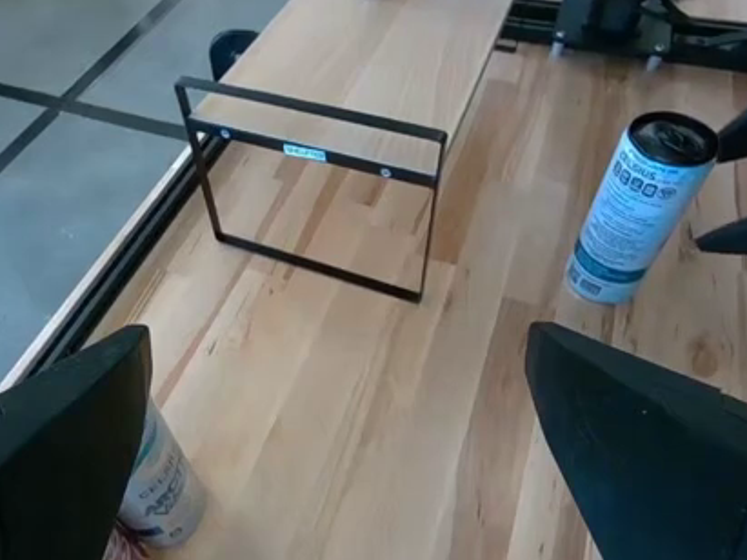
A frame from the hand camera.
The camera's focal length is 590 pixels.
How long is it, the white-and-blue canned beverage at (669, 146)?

15.9 cm

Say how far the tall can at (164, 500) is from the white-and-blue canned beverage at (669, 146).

39.0 cm

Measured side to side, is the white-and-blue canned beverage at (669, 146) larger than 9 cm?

no

